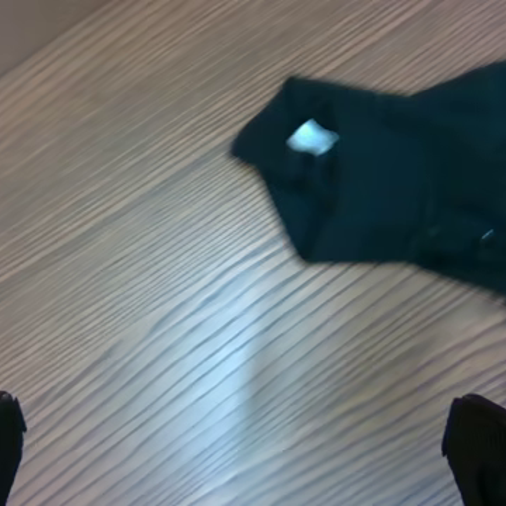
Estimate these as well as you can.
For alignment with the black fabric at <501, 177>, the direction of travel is right.
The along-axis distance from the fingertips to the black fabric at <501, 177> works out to 23.6 cm.
